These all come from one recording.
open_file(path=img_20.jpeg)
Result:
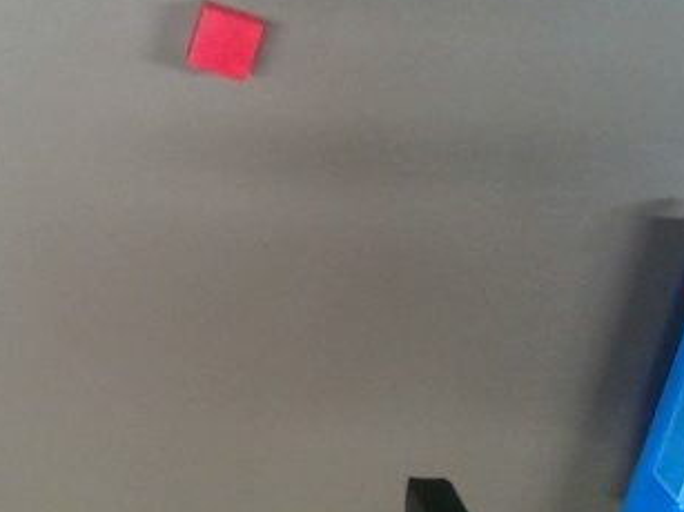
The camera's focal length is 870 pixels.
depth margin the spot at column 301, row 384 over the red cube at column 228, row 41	12.5 centimetres
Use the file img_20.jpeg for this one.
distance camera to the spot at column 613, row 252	60.9 centimetres
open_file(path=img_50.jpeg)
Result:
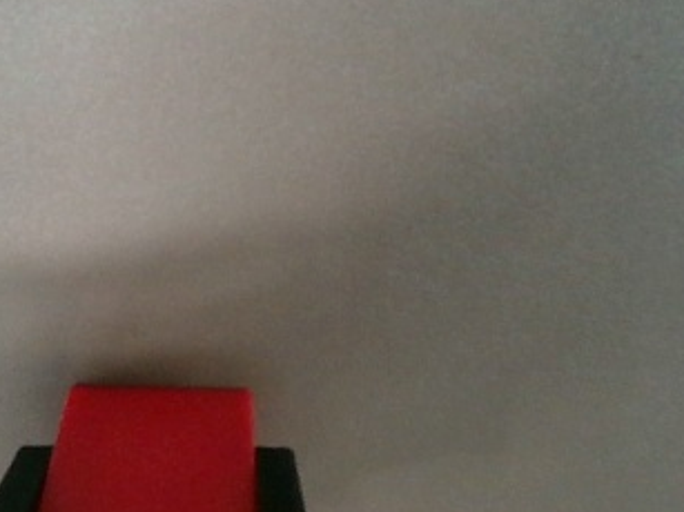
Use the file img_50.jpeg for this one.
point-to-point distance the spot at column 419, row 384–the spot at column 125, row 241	6.0 centimetres
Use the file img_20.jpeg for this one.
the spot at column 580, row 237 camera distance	60.0 centimetres
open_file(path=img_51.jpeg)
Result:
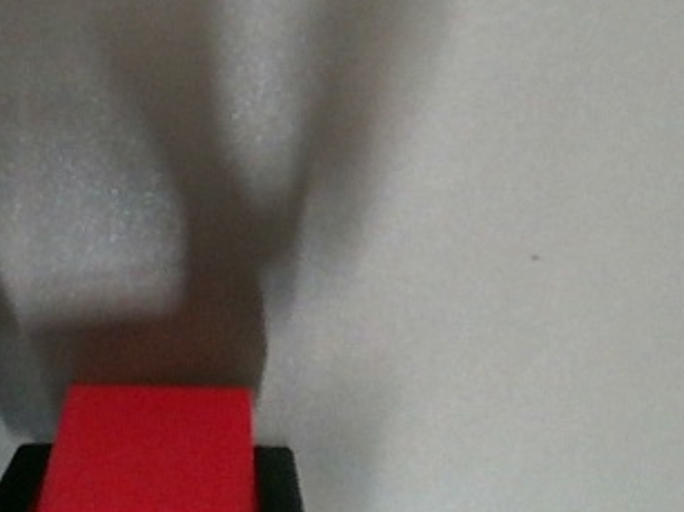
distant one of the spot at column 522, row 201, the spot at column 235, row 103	the spot at column 522, row 201
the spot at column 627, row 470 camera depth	21.1 centimetres
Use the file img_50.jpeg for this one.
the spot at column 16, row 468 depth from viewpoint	14.3 centimetres
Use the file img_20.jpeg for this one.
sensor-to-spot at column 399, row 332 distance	60.6 centimetres
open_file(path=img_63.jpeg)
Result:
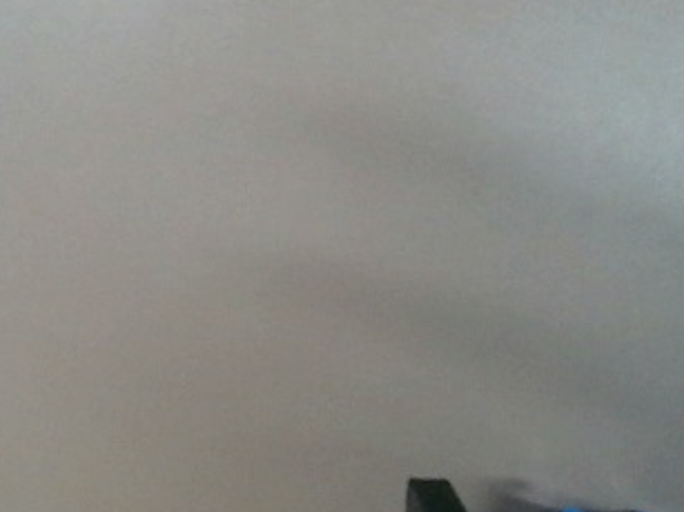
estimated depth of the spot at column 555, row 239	57.8 centimetres
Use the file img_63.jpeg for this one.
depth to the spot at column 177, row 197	54.3 centimetres
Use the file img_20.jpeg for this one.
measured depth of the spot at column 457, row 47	53.5 centimetres
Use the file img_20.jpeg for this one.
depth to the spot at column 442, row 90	54.4 centimetres
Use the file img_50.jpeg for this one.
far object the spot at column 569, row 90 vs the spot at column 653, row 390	the spot at column 653, row 390
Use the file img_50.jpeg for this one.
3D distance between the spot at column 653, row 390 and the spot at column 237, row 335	7.6 centimetres
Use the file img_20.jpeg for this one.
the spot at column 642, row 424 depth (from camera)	67.1 centimetres
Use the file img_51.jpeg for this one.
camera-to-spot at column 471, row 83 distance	14.2 centimetres
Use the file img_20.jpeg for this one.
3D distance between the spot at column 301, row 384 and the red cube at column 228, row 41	24.8 centimetres
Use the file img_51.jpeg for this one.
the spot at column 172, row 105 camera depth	13.2 centimetres
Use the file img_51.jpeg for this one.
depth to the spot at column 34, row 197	13.5 centimetres
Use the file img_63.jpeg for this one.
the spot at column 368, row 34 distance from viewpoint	53.1 centimetres
